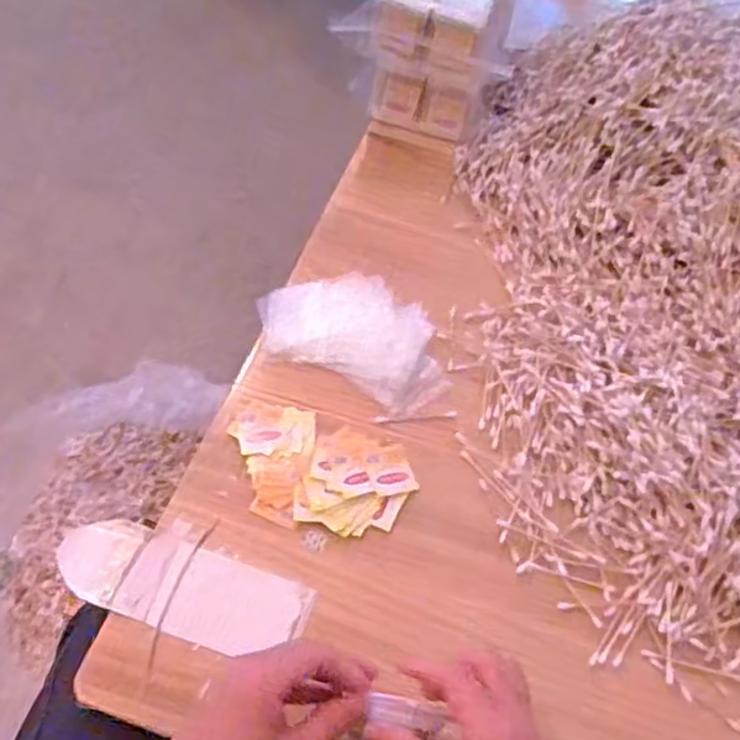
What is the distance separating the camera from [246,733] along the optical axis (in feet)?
1.271

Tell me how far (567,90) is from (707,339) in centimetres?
32.6

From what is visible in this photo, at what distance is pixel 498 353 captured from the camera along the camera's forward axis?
0.646 m

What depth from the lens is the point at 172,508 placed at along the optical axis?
0.561 meters

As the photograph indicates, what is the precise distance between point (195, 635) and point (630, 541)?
326 mm

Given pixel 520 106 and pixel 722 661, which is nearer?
pixel 722 661

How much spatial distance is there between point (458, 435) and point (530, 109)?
405 mm

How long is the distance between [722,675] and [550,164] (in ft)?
1.624

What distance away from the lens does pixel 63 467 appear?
1.050 meters

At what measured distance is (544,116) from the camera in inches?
31.39

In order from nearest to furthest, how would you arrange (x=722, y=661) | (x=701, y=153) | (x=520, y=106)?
(x=722, y=661) < (x=701, y=153) < (x=520, y=106)

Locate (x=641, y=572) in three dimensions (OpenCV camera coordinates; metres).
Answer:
(0.201, 0.150, 0.544)

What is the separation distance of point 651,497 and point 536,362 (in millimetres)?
147

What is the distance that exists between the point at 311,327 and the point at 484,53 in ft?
1.123

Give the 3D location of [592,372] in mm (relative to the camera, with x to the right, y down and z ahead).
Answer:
(186, 2, 618)

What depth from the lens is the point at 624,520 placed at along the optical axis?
1.832ft

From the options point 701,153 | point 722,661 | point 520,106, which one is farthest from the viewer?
point 520,106

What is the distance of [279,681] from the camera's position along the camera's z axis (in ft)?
1.323

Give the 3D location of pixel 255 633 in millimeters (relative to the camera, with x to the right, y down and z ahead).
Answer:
(-80, 184, 507)

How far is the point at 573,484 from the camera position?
0.581m

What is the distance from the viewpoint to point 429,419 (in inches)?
24.28

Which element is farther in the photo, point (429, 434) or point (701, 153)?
point (701, 153)
